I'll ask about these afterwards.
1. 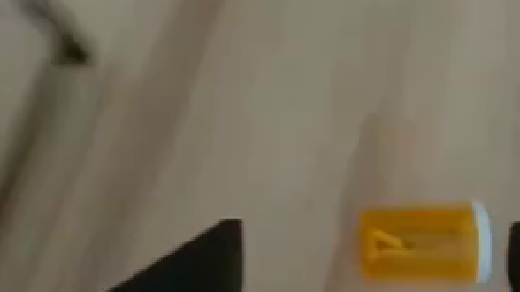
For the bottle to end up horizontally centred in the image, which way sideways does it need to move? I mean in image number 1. Left
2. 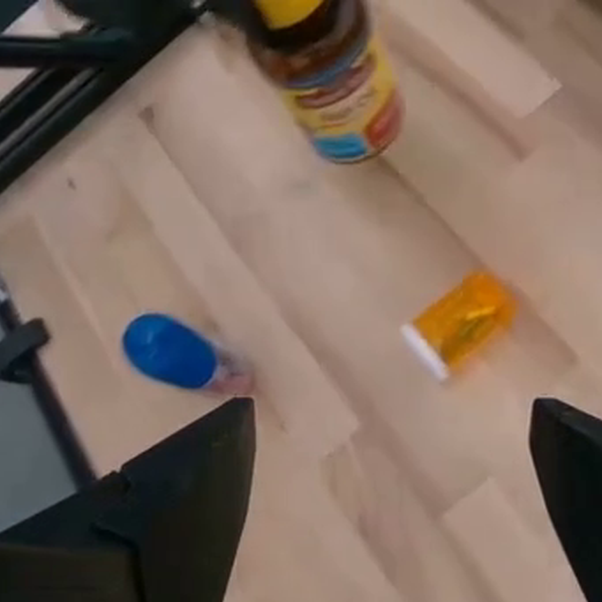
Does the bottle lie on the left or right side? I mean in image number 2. Left
